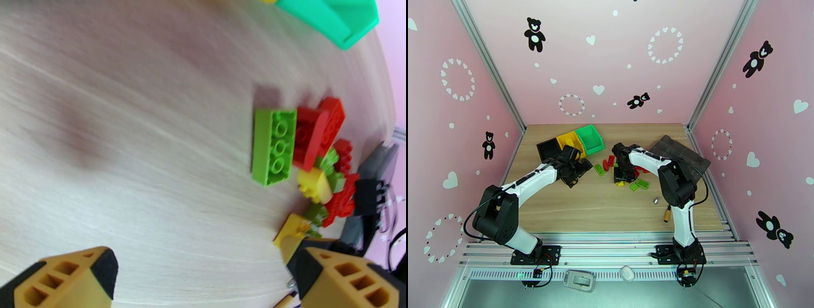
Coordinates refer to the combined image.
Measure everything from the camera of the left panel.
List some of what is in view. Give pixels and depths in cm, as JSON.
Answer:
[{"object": "wooden tabletop", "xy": [126, 126], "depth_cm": 13.0}]

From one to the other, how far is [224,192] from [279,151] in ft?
0.191

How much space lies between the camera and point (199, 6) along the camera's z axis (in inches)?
4.86

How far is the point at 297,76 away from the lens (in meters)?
0.186

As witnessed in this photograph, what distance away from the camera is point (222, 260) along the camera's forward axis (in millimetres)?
214

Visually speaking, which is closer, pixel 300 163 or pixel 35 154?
pixel 35 154

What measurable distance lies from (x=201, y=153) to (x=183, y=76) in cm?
5.8

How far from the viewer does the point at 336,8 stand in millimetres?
155

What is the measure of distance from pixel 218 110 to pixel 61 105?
0.111 metres

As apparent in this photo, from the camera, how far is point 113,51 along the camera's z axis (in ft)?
0.361

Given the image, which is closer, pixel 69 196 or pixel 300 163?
pixel 69 196

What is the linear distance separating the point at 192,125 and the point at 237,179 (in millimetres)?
66

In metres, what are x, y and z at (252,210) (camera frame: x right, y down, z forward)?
(0.049, 0.054, 0.210)

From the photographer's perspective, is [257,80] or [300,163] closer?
[257,80]

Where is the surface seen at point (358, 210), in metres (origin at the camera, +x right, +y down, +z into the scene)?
(0.166, 0.056, 0.177)

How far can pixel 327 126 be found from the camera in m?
0.199

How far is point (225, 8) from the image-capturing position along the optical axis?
13.2 centimetres

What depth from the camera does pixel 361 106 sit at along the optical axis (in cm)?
28.2
